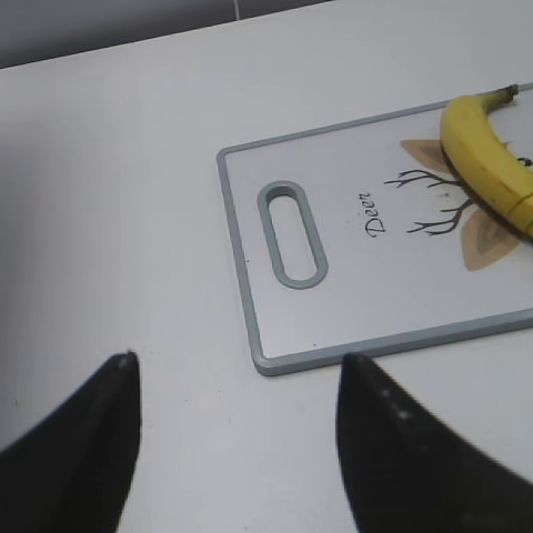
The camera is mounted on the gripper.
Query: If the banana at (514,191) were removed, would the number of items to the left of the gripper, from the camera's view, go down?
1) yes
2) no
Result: 2
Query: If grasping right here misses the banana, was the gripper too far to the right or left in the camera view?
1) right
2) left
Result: 2
